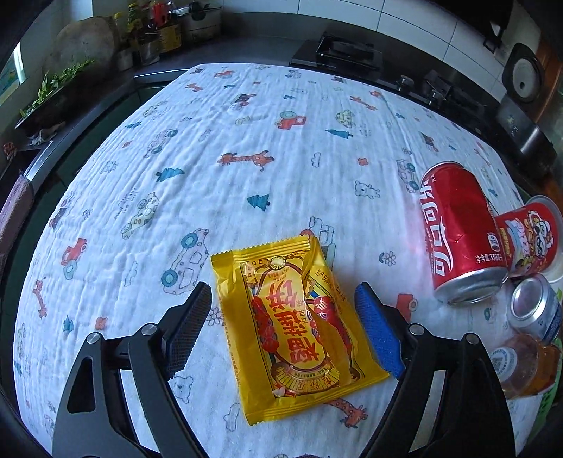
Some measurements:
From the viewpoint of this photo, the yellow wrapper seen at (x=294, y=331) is 10.7cm away.
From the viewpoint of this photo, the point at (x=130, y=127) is 22.6cm away.
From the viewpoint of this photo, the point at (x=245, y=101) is 25.9cm away.
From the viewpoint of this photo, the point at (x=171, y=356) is 6.2cm away.
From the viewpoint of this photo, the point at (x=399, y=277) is 14.6cm away.
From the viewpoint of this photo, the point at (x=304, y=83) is 31.0cm away.
